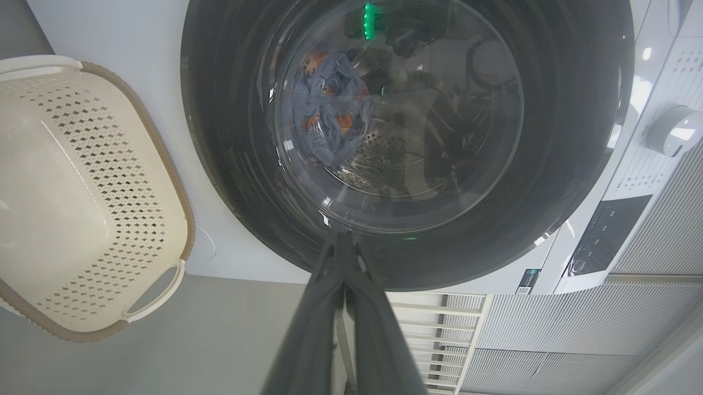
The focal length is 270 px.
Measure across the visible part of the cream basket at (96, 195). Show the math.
Actual size ≈ 30.4 cm
Opposite edges: (96, 65), (96, 339)
Size in pixels = 339 − 65 = 274 px
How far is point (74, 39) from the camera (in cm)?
30.9
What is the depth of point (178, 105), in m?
0.339
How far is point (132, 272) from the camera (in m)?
0.372
